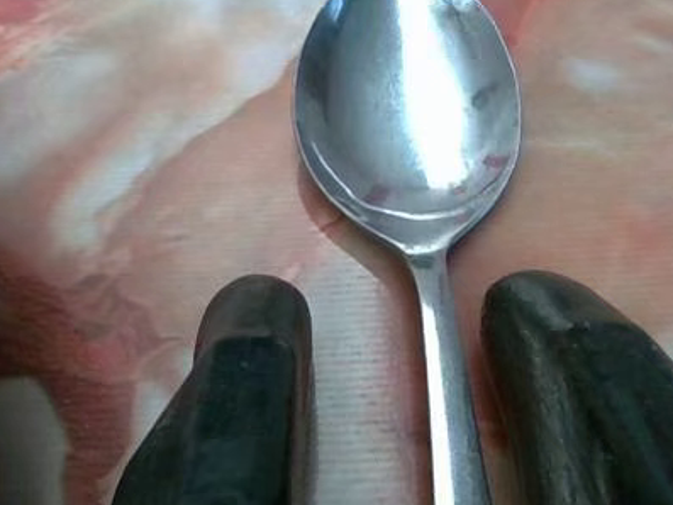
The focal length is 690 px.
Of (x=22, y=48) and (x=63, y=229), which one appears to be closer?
(x=63, y=229)

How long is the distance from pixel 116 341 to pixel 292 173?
4.6 centimetres

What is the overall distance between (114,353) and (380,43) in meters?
0.077

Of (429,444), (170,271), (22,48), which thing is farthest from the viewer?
(22,48)

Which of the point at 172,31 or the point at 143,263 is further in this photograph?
the point at 172,31

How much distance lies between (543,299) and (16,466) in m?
0.079

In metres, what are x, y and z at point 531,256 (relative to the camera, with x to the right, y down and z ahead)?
(0.033, 0.001, 0.115)

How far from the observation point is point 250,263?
11.6 centimetres

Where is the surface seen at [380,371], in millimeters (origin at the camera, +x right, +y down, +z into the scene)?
(6, 18, 102)

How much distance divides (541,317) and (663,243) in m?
0.044

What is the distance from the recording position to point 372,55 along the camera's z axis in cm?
13.3

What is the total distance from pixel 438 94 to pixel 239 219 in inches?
1.74

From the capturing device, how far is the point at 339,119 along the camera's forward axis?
132mm

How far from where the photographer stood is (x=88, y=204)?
126 mm

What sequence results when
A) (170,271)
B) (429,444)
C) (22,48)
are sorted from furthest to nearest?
(22,48) > (170,271) > (429,444)

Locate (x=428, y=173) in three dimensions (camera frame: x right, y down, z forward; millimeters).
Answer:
(16, -14, 125)

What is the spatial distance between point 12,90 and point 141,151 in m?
0.039

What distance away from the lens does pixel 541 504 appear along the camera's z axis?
0.078m

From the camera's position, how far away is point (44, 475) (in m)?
0.093

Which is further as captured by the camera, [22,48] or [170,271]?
[22,48]

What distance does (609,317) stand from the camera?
85 mm

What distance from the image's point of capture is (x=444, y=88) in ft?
0.427

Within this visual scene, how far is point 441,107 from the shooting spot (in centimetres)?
12.9
